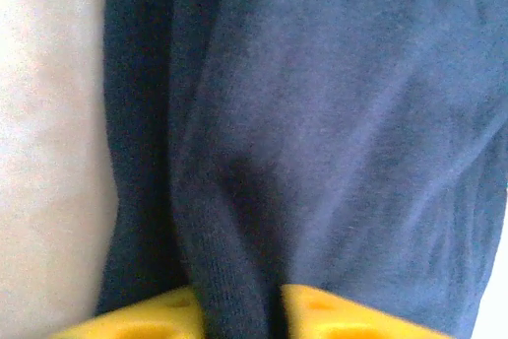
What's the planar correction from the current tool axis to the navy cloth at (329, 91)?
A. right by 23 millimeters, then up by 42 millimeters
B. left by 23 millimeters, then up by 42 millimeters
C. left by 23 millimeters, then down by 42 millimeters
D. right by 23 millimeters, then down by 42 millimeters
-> A
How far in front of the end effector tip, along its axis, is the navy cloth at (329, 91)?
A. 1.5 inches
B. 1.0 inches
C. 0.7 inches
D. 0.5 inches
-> A
